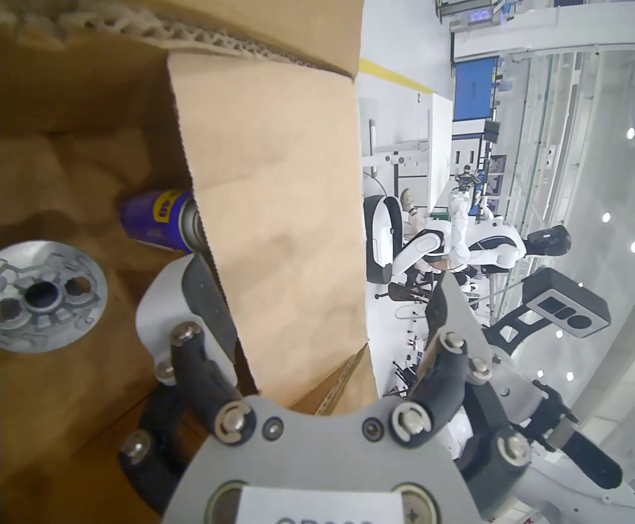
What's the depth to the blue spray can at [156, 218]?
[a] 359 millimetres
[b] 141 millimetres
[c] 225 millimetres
b
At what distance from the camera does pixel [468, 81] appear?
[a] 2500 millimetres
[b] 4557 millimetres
b
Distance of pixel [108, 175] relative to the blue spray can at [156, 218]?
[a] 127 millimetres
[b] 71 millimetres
b
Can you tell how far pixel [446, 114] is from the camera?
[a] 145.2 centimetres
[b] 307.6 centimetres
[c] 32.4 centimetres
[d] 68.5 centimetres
a
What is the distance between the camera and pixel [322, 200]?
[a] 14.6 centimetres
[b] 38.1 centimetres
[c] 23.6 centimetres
a
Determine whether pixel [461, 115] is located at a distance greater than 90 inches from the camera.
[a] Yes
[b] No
a
